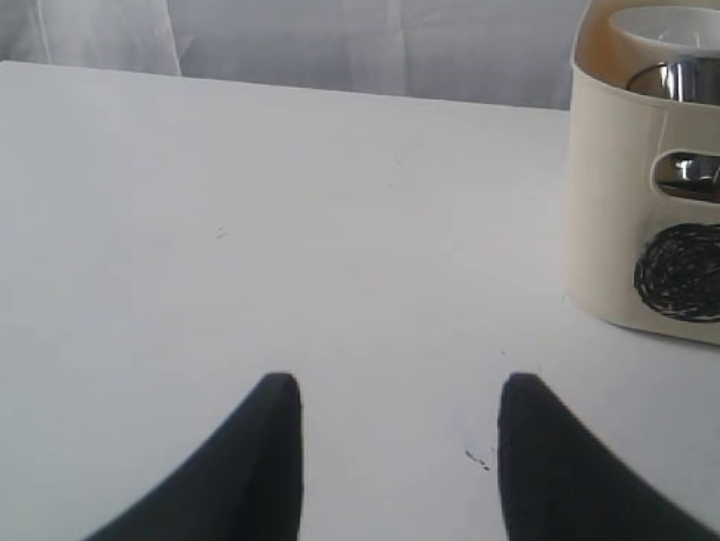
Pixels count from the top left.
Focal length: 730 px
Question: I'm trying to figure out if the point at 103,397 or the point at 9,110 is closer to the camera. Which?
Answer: point at 103,397

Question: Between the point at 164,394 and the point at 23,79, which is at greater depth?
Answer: point at 23,79

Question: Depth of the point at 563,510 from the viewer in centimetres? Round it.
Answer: 9

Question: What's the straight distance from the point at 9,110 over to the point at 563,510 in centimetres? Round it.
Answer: 80

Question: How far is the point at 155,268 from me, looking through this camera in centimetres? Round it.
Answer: 52

